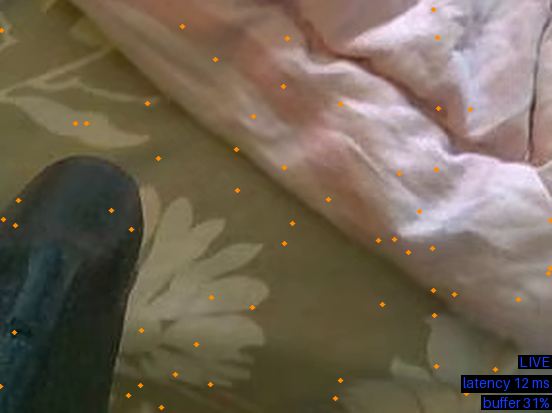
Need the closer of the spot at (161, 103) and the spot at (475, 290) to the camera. spot at (475, 290)
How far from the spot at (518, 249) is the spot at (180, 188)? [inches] 4.1
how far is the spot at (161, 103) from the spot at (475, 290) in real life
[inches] 4.5
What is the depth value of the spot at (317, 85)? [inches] 8.7
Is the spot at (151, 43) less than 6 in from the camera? no
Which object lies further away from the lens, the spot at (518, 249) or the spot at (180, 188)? spot at (180, 188)
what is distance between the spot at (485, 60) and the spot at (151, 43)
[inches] 3.9
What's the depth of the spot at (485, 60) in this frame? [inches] 8.8
